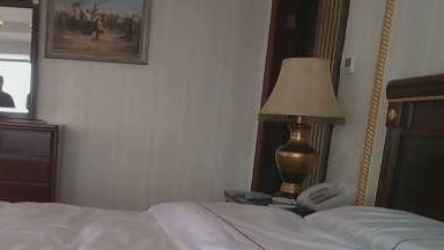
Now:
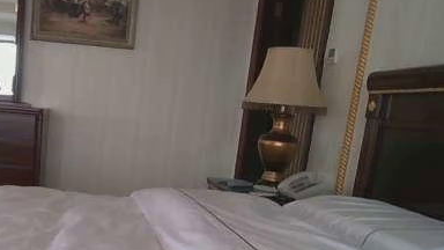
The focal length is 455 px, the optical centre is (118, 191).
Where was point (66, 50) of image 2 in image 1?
[80, 67]
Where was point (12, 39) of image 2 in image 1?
[26, 58]
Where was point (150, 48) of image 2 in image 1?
[163, 62]
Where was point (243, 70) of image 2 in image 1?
[257, 82]
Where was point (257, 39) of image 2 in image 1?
[270, 52]
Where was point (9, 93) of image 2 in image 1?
[24, 110]
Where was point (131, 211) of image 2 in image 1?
[150, 225]
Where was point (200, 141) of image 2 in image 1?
[215, 154]
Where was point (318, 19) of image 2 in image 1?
[332, 29]
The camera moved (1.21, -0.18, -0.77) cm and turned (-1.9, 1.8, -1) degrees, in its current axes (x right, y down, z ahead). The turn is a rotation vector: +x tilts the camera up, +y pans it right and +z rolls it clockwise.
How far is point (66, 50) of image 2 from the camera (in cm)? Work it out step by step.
Match in image 1: (80, 67)
Lens distortion: small
With the camera's turn undone = (80, 67) rotated by (1.9, -1.8, 1) degrees = (67, 49)
Disparity in x = 67 − 66 = 1 px, too small to triangulate
Estimated depth ≈ 352.0 cm
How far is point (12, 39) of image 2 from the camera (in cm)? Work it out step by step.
Match in image 1: (26, 58)
Lens distortion: small
With the camera's turn undone = (26, 58) rotated by (1.9, -1.8, 1) degrees = (12, 39)
Disparity in x = 12 − 12 = 0 px, too small to triangulate
Estimated depth ≈ 344.4 cm
